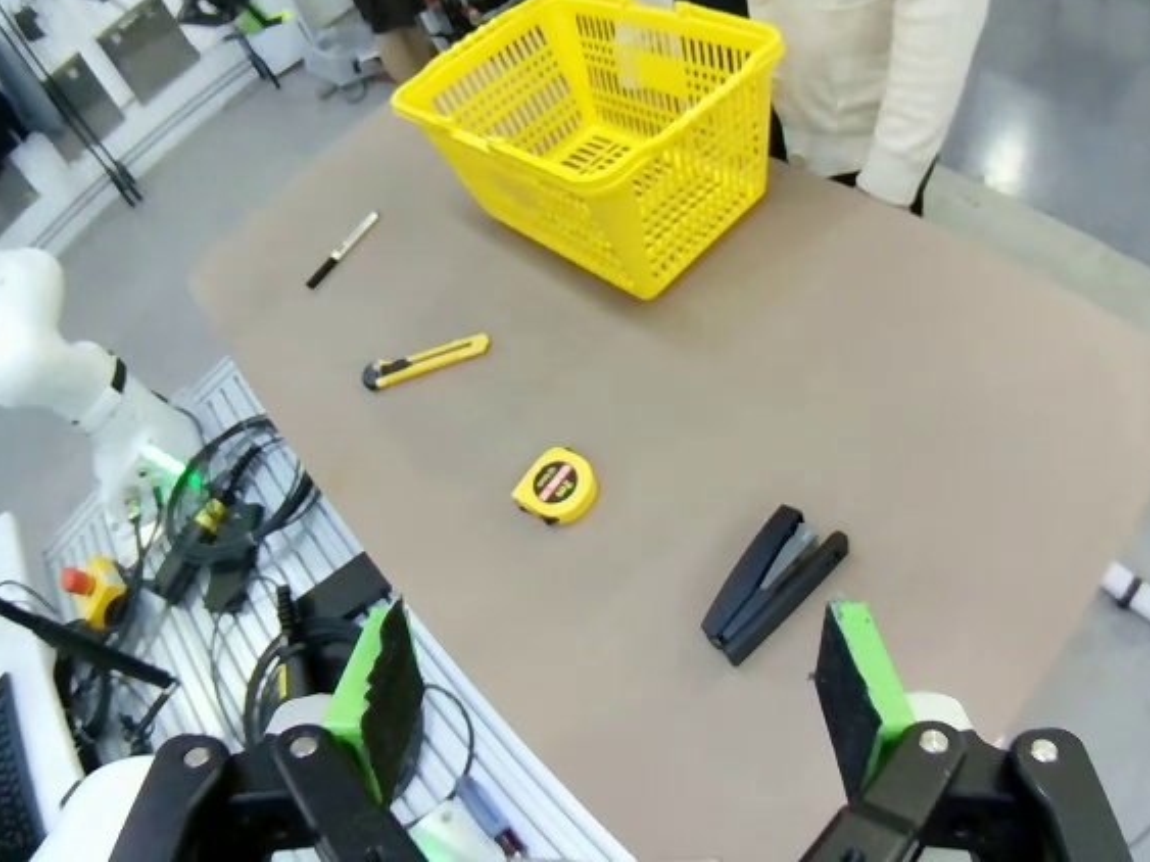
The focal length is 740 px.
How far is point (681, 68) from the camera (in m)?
0.725
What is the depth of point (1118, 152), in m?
1.832
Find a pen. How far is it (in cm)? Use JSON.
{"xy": [338, 254], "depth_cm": 91.3}
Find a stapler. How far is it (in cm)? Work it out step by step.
Pixel: (787, 556)
Endpoints: (742, 555), (796, 605)
Size in the image = sqrt((796 - 742)**2 + (605 - 555)**2) = 74 px
Physical size ~ 5.3 cm
Distance = focal length * physical size / size in the image = 740 * 5.3 / 74 = 53.0 cm
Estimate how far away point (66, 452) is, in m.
2.386
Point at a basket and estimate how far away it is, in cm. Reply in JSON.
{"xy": [601, 121], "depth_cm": 88.9}
